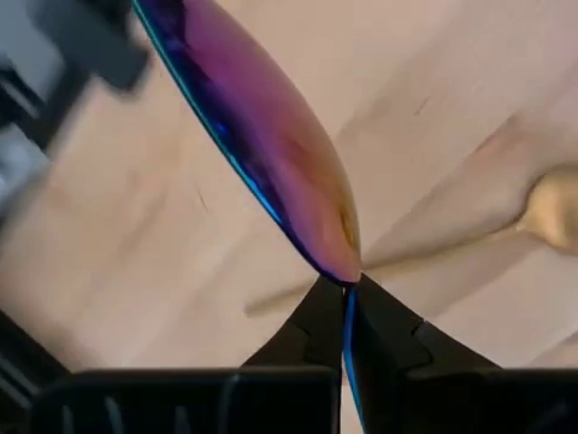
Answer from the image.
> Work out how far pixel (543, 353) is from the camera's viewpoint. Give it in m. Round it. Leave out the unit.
0.17
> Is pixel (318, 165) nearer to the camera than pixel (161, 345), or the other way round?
pixel (318, 165)
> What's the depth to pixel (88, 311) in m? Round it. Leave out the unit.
0.24
